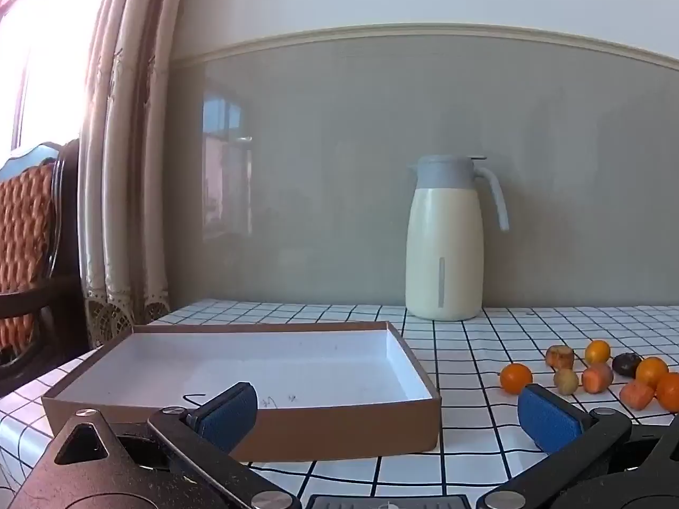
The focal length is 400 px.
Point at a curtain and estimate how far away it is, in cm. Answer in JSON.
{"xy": [123, 136], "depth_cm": 64.0}
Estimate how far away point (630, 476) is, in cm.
6.1
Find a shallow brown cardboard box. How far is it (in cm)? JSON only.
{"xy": [336, 424], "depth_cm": 27.5}
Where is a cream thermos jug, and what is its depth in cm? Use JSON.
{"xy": [445, 242], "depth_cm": 63.3}
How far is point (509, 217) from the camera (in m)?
0.738
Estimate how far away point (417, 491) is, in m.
0.249
